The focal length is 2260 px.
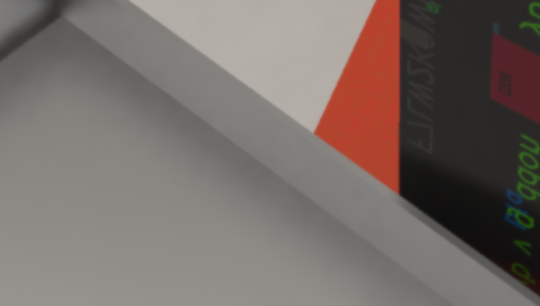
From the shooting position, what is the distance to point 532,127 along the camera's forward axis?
2.008ft

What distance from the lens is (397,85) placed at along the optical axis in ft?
2.406

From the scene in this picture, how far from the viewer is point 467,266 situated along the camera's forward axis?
2.143 ft

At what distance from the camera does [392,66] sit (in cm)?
73.8

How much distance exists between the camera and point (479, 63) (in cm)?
60.8

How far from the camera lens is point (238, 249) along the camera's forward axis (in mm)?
691

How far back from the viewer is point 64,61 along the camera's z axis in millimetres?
742

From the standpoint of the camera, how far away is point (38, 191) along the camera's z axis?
2.324 feet
